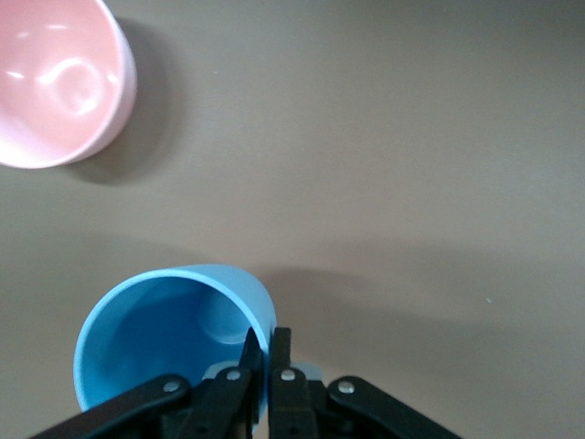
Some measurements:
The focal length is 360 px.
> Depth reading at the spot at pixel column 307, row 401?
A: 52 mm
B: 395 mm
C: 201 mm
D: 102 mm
D
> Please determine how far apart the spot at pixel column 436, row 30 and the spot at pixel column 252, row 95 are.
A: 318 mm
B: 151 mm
B
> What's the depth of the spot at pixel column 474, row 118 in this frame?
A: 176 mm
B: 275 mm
B
